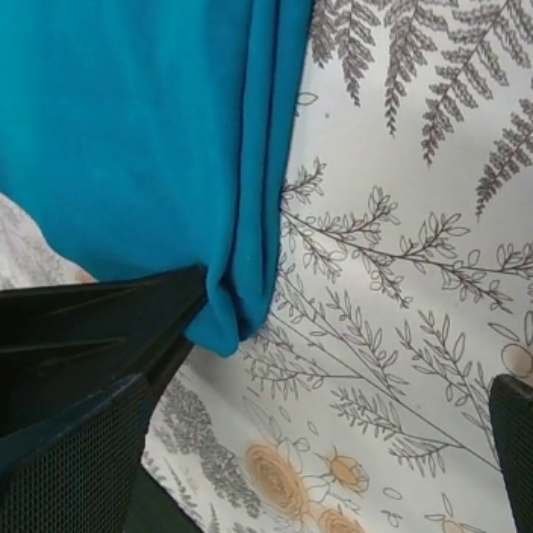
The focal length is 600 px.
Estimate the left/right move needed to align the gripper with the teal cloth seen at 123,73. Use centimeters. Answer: Looks like 6.3 cm left.
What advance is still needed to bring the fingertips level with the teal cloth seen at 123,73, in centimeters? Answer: Approximately 9.7 cm.
